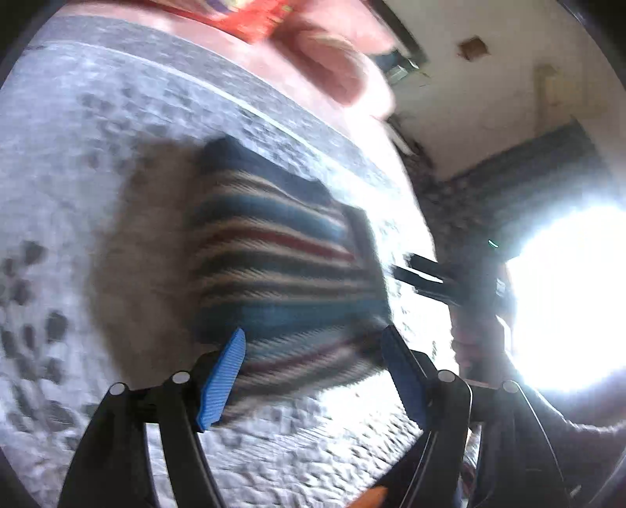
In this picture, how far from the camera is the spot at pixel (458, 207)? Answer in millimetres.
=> Estimated at 2267 mm.
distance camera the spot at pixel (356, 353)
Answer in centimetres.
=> Maybe 25.0 cm.
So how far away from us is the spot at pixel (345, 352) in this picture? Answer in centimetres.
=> Approximately 23.6 cm.
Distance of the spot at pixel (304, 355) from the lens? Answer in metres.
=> About 0.194 m from the camera.
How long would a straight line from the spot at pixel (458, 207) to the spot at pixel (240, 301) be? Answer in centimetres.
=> It's about 277.3 cm.
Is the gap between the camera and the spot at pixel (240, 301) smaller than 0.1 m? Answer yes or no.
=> No.
